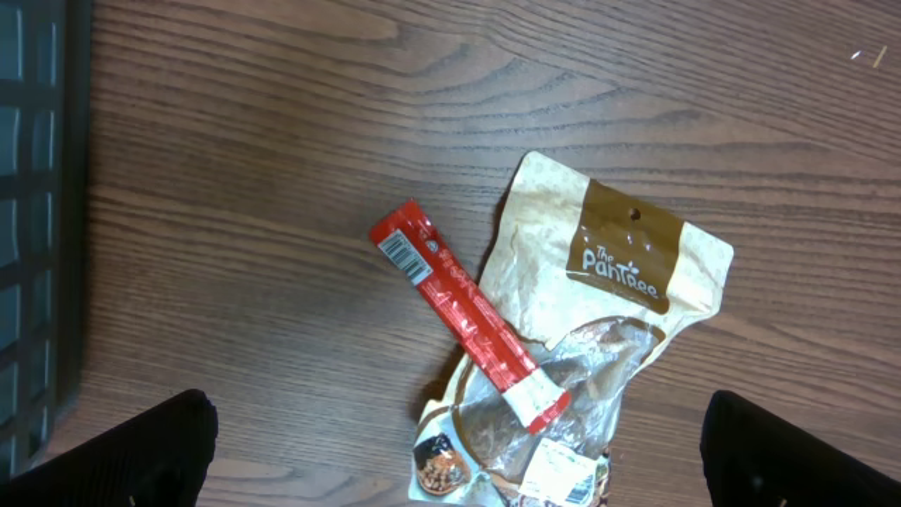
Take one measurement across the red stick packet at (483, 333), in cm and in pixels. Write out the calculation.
Actual span ≈ 15.9 cm
Opposite edges: (389, 216), (553, 421)
Apparent span = √((553 − 389)² + (421 − 216)²) = 263 px
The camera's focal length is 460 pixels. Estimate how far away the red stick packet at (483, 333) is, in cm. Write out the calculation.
Distance from the camera = focal length × actual span / apparent span = 460 × 15.9 / 263 = 27.8 cm
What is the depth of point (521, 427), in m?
0.284
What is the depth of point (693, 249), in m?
0.288
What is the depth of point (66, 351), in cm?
24.5
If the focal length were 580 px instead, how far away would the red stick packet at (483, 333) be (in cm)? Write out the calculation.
Distance from the camera = focal length × actual span / apparent span = 580 × 15.9 / 263 = 35.1 cm
